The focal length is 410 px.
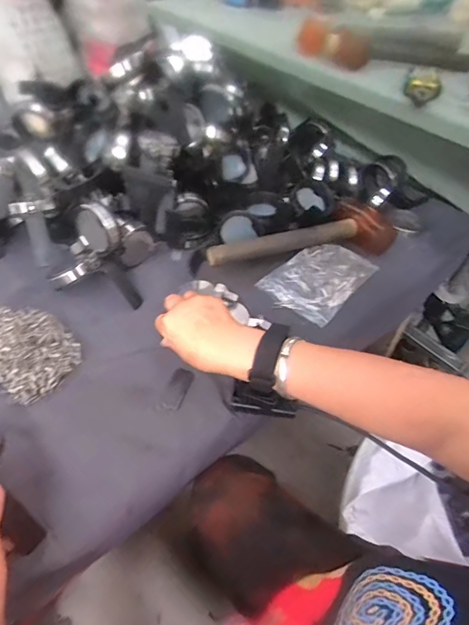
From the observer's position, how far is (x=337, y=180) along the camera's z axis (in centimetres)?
71.7

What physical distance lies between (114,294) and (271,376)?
0.866 feet

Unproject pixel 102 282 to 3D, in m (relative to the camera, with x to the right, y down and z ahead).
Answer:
(-0.181, -0.041, 0.560)

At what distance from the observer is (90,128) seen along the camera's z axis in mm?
584

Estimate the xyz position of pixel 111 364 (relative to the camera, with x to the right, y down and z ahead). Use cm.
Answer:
(-14.7, 6.1, 48.8)

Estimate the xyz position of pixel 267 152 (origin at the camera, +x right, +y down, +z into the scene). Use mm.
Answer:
(52, -257, 660)

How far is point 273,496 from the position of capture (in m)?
0.481

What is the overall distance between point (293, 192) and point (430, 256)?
24.1 cm

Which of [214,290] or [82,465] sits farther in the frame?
[214,290]

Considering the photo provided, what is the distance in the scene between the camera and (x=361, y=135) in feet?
2.618

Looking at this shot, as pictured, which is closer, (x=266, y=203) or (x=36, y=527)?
(x=36, y=527)

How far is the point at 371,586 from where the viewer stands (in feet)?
0.901

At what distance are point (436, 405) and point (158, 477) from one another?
26.2 centimetres

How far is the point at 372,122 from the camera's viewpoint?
718mm

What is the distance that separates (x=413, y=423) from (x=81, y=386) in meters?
0.342

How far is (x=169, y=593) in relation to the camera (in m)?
0.748

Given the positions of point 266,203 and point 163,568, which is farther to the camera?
point 163,568

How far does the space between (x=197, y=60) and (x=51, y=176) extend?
0.378 metres

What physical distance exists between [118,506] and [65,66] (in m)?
2.303

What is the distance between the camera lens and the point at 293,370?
0.395 m

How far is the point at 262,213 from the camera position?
0.621 m

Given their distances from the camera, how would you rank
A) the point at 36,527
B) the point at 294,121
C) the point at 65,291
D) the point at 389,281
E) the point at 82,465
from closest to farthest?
the point at 36,527, the point at 82,465, the point at 65,291, the point at 389,281, the point at 294,121

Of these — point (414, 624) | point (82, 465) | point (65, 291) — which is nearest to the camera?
point (414, 624)
